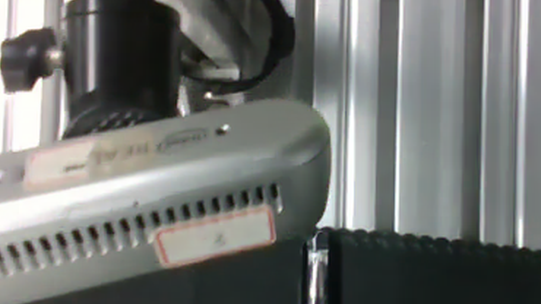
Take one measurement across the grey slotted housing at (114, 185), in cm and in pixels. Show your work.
True size ≈ 3.0 cm
Edges: (102, 133), (135, 275)
Apparent size = √((135 - 102)² + (275 - 133)²) = 146 px
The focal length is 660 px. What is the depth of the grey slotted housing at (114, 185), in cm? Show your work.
Distance from the camera = focal length · true size / apparent size = 660 · 3.0 / 146 = 13.6 cm
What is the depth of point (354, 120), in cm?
30.9
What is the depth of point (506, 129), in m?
0.307
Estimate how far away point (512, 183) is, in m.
0.307
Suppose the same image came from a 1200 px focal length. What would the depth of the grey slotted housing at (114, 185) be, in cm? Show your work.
Distance from the camera = focal length · true size / apparent size = 1200 · 3.0 / 146 = 24.7 cm
